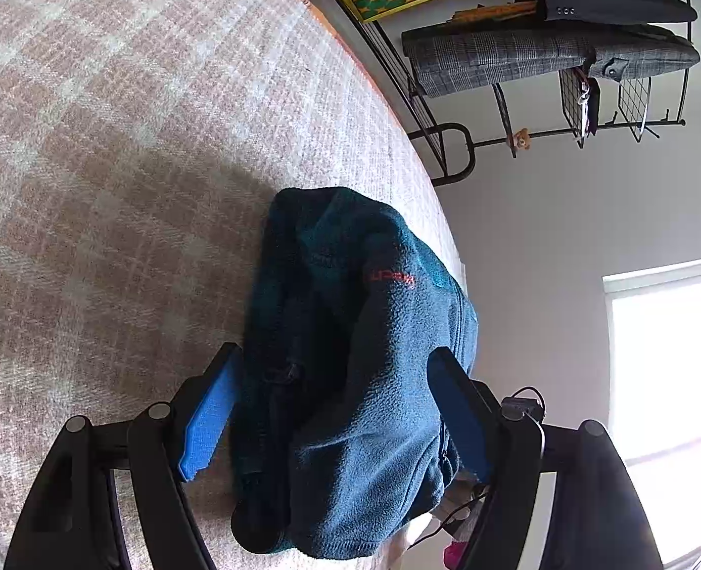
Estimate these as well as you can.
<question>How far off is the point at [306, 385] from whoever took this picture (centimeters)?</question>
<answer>I'd say 13.7 cm.</answer>
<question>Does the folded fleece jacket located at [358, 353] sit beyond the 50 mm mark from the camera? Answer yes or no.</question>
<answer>yes</answer>
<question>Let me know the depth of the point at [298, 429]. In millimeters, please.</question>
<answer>Estimated at 128 mm.</answer>
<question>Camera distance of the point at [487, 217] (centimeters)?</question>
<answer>That's 139.2 cm.</answer>
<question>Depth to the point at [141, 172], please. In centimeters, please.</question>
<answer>Roughly 10.8 cm.</answer>
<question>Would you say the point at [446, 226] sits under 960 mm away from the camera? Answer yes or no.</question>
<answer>yes</answer>
